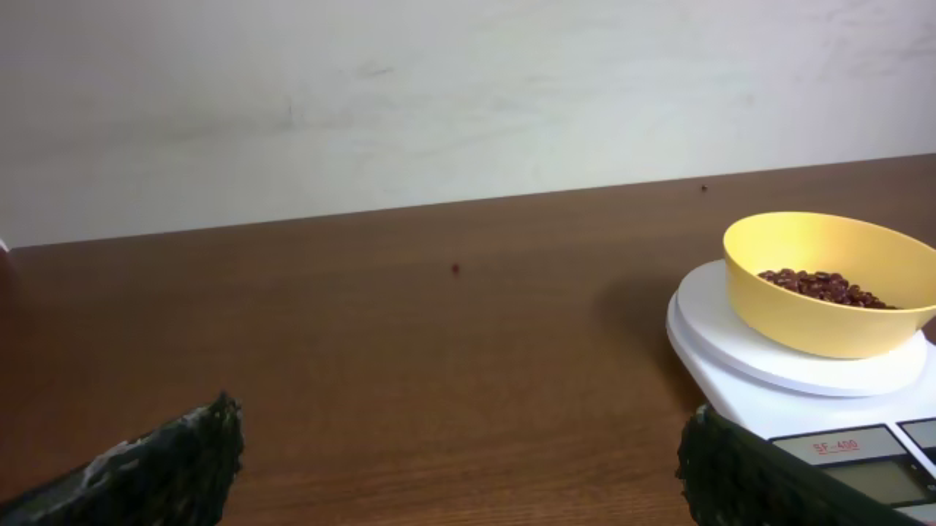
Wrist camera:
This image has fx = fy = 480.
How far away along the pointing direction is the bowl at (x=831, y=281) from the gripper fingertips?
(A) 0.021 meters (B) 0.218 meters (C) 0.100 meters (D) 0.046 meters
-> B
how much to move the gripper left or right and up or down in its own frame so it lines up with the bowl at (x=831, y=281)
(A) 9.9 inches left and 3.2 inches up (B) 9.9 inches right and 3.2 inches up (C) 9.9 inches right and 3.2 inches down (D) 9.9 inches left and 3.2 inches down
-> C
